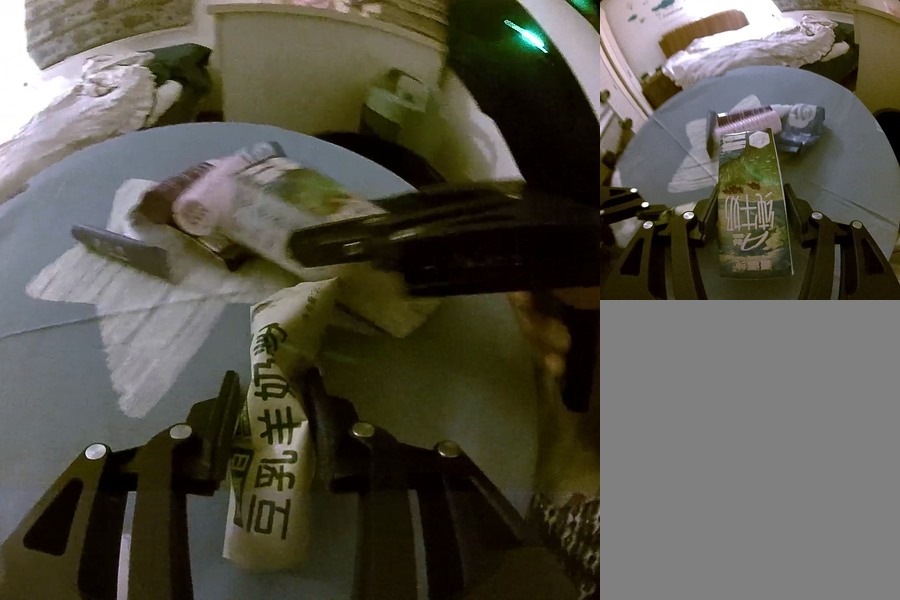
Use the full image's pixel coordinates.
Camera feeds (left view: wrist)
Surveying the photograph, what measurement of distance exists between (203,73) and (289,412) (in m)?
1.719

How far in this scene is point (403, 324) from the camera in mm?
144

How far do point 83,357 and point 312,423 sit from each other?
0.125m

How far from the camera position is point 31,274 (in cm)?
14.0

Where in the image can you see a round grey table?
[16,369]

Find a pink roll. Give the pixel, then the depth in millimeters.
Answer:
(210,203), 142 millimeters

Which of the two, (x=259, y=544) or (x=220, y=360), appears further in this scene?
(x=220, y=360)

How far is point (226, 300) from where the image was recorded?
15.4cm

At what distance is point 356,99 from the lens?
1.938 ft

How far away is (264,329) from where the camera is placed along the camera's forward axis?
10.6cm

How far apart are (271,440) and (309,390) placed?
0.024 m

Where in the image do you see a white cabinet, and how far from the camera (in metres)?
(302, 79), 0.537 metres

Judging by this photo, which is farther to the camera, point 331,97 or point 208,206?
point 331,97

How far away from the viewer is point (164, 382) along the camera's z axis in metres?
0.122

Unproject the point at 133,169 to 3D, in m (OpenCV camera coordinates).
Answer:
(-0.160, -0.131, 0.223)

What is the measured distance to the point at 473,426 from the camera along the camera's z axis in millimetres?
130

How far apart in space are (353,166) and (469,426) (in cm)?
24.7

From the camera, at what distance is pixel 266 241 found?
137mm

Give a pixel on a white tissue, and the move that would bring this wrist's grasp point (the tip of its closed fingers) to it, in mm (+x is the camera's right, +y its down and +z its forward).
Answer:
(159, 332), offset (-61, -22, 8)

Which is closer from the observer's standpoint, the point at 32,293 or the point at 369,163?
the point at 32,293

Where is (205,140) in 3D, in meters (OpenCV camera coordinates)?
(-0.099, -0.178, 0.265)
